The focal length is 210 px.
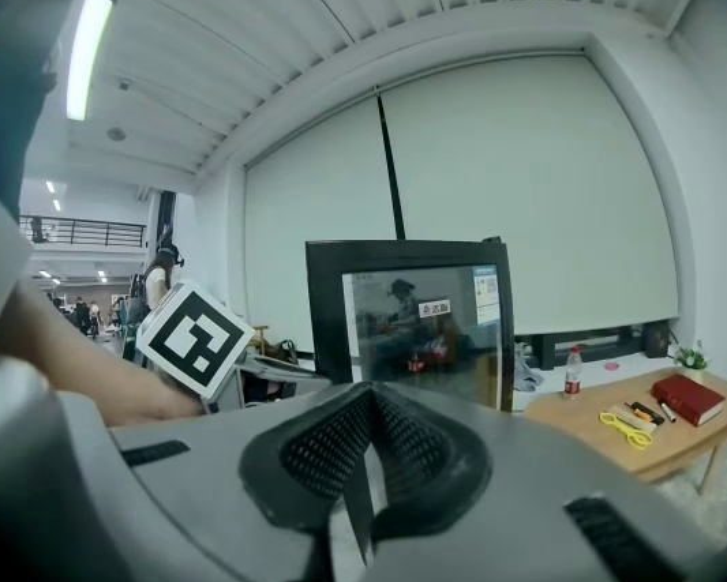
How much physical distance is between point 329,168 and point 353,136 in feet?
1.027

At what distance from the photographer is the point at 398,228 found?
126.8 centimetres

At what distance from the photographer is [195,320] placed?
135mm

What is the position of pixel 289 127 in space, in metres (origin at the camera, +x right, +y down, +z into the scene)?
(-0.719, -1.530, 1.569)

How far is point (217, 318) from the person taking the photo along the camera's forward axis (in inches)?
5.71

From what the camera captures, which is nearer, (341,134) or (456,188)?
(456,188)

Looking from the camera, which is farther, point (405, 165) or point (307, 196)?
point (307, 196)

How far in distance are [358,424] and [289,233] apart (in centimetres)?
181.9

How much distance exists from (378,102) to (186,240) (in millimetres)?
3092

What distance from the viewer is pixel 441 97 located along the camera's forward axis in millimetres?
1028

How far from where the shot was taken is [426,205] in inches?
46.11

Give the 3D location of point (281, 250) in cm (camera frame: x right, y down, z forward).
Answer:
(-73.3, -35.8, 175.9)

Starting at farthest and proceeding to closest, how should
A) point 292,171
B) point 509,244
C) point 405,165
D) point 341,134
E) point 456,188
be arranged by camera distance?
point 292,171, point 341,134, point 405,165, point 456,188, point 509,244

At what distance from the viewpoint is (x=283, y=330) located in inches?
71.95

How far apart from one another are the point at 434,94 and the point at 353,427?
1.799 metres

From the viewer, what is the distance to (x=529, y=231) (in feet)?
2.929

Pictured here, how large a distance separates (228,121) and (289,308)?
209.7 cm

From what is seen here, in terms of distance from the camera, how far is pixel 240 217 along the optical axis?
6.548ft

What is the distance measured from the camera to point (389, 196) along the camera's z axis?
4.160 feet

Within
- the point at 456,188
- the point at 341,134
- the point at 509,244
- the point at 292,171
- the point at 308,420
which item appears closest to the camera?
the point at 308,420

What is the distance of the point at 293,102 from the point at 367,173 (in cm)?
101.2

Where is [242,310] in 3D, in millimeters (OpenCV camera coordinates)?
(-1273, 210, 2012)

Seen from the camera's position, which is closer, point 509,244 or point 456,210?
point 509,244
